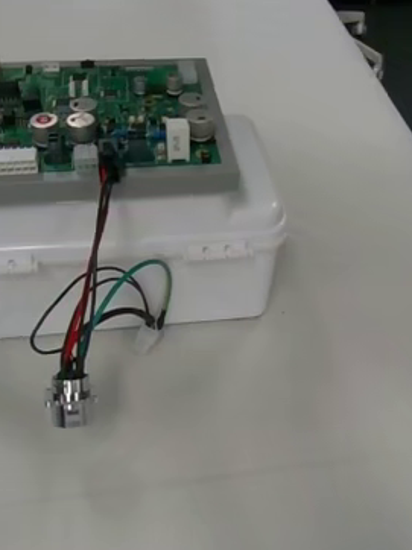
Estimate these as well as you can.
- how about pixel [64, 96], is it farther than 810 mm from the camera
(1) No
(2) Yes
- 1
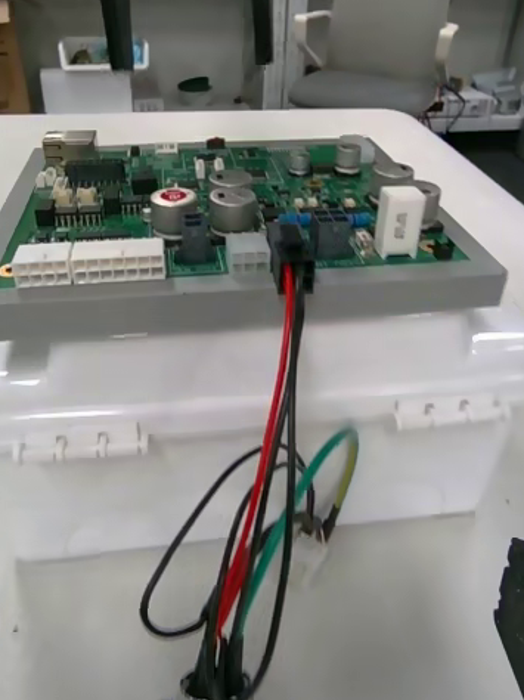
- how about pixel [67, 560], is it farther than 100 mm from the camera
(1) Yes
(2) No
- 1
